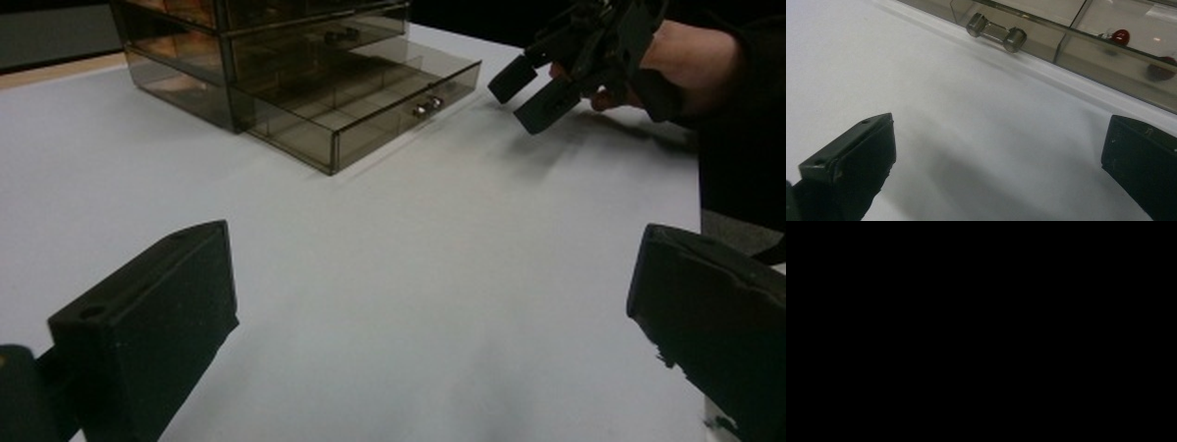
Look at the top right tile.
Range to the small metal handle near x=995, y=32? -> The small metal handle near x=995, y=32 lies at roughly 0.121 m from the camera.
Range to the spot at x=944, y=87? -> The spot at x=944, y=87 lies at roughly 0.132 m from the camera.
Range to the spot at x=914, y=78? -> The spot at x=914, y=78 lies at roughly 0.137 m from the camera.
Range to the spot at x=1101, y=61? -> The spot at x=1101, y=61 lies at roughly 0.104 m from the camera.
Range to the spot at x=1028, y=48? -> The spot at x=1028, y=48 lies at roughly 0.127 m from the camera.
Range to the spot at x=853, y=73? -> The spot at x=853, y=73 lies at roughly 0.146 m from the camera.
